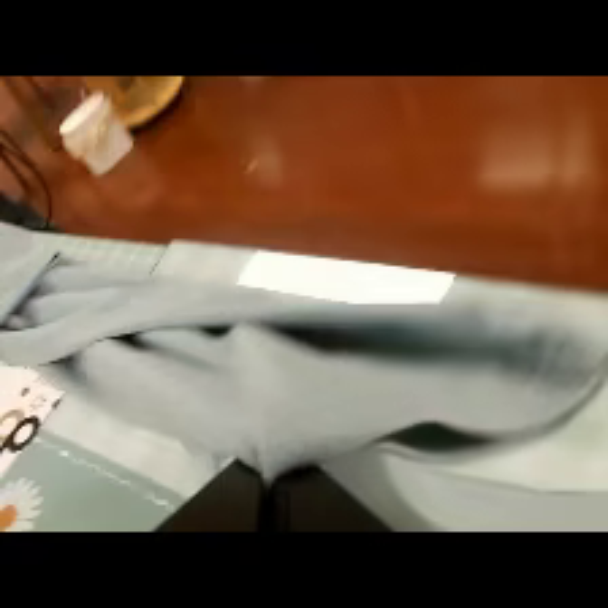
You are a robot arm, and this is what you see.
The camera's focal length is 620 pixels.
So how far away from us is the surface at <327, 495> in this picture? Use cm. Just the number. 15.8
